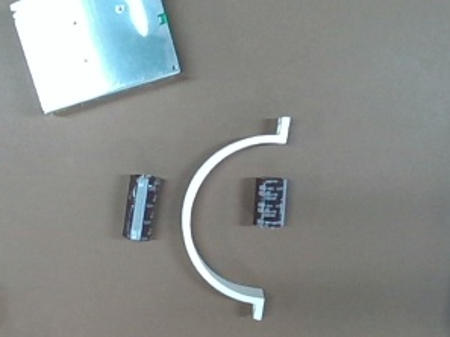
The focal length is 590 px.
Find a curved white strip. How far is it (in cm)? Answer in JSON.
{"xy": [250, 295], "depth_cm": 58.6}
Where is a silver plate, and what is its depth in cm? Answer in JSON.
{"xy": [96, 37], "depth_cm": 52.3}
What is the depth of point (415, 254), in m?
0.601
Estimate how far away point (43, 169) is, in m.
0.584
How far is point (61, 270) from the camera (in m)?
0.604
